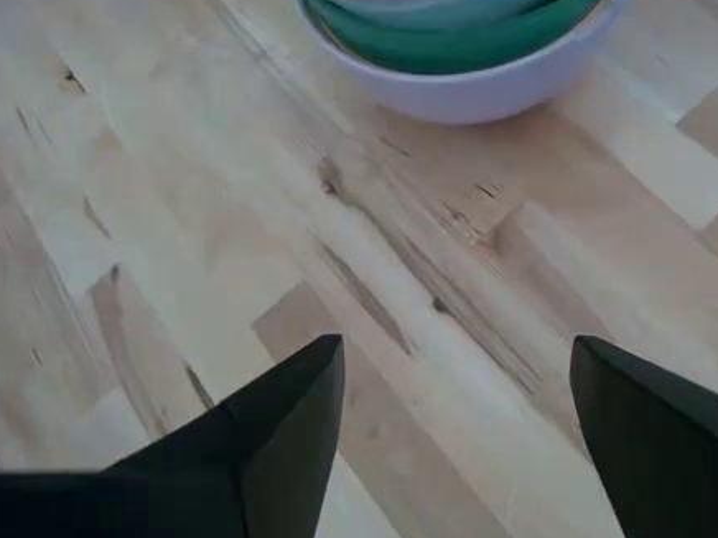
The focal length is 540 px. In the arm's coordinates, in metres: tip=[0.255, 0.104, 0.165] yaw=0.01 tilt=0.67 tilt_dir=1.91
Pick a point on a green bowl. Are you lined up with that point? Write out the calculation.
Green bowl: pixel (461, 50)
Going straight down, the gripper lands at: (519, 400)
Error right in the picture: about -0.011 m
Error up in the picture: about 0.142 m
Picture right, in the arm's axes = (cos(yaw), sin(yaw)) = (cos(0.01), sin(0.01)) = (1.000, 0.010)
Picture up, in the arm's axes = (-sin(yaw), cos(yaw)) = (-0.010, 1.000)
Move = error right * picture right + error up * picture up = -0.011 * (1.000, 0.010) + 0.142 * (-0.010, 1.000) = (-0.012, 0.142) m
New position = tip + move = (0.255, 0.104) + (-0.012, 0.142) = (0.243, 0.246) m
Distance to move = sqrt((-0.012)^2 + 0.142^2) = 0.143 m
Lined up (within 0.02 m)? 0.143 >= 0.02, so no
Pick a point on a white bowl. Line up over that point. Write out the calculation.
White bowl: pixel (475, 97)
Going straight down, the gripper lands at: (519, 400)
Error right in the picture: about -0.009 m
Error up in the picture: about 0.135 m
Picture right, in the arm's axes = (cos(yaw), sin(yaw)) = (cos(0.01), sin(0.01)) = (1.000, 0.010)
Picture up, in the arm's axes = (-sin(yaw), cos(yaw)) = (-0.010, 1.000)
Move = error right * picture right + error up * picture up = -0.009 * (1.000, 0.010) + 0.135 * (-0.010, 1.000) = (-0.010, 0.135) m
New position = tip + move = (0.255, 0.104) + (-0.010, 0.135) = (0.245, 0.239) m
Distance to move = sqrt((-0.010)^2 + 0.135^2) = 0.135 m
Lined up before the move (within 0.02 m)? 0.135 >= 0.02, so no
